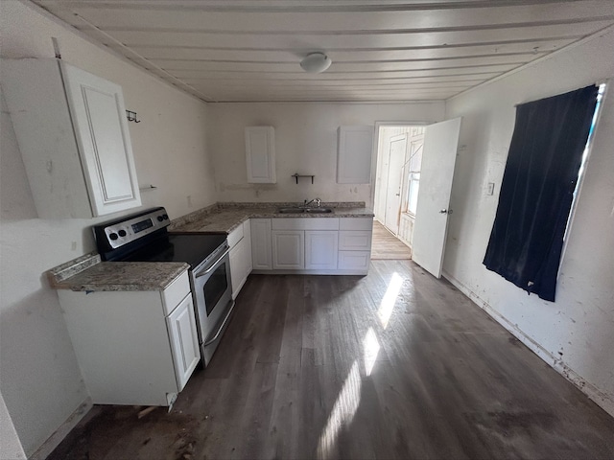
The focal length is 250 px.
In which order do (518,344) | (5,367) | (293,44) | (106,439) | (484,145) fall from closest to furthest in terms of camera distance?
(5,367)
(106,439)
(293,44)
(518,344)
(484,145)

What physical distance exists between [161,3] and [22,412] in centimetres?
218

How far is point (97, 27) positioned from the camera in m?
1.53

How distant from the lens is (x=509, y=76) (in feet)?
7.68

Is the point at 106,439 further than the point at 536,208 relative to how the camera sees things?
No

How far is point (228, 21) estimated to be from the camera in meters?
1.46

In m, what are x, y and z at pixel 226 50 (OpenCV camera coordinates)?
(-0.58, -1.31, 1.83)

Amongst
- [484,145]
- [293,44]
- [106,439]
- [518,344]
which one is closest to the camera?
[106,439]

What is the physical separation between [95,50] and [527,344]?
4004 millimetres

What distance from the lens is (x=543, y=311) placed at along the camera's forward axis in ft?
6.61

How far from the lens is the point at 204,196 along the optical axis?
341cm

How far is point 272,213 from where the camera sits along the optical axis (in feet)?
11.1

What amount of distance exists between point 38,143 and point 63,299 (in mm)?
843

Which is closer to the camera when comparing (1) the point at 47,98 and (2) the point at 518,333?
(1) the point at 47,98

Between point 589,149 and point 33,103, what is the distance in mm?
3227

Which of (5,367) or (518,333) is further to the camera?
(518,333)

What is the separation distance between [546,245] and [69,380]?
333 centimetres

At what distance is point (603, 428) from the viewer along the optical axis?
1.48 meters

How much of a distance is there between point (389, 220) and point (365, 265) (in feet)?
9.07

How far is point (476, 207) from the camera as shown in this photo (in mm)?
2789

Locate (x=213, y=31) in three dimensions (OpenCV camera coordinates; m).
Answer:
(-0.58, -1.24, 1.56)

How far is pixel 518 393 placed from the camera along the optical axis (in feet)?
5.60

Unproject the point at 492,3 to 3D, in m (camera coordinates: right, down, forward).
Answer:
(0.96, -1.18, 1.30)
